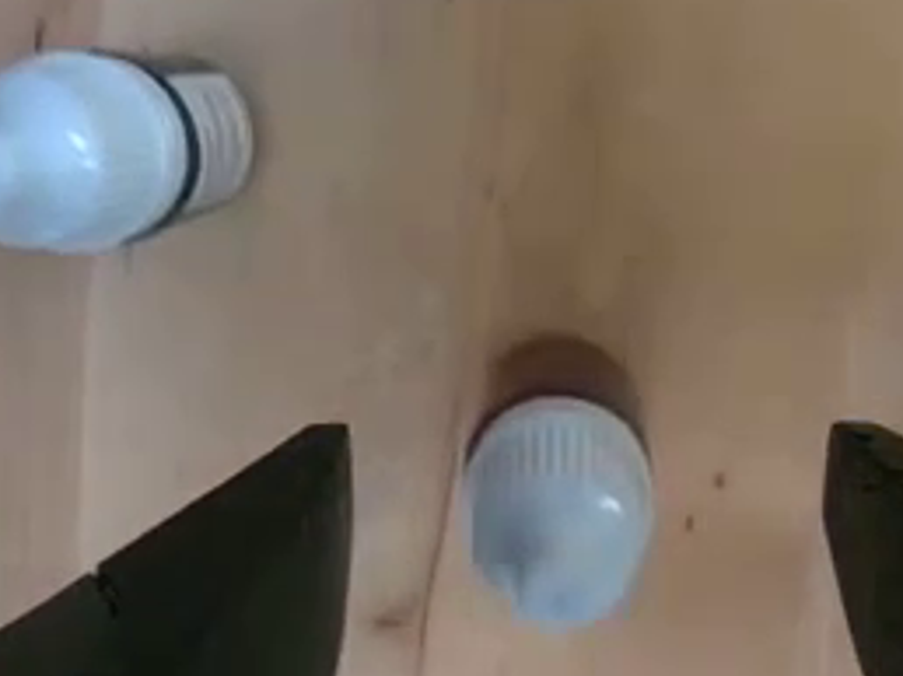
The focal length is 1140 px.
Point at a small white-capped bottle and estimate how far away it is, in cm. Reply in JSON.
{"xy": [96, 145], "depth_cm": 9.3}
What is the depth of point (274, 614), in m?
0.078
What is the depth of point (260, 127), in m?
0.132
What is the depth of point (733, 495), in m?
0.137
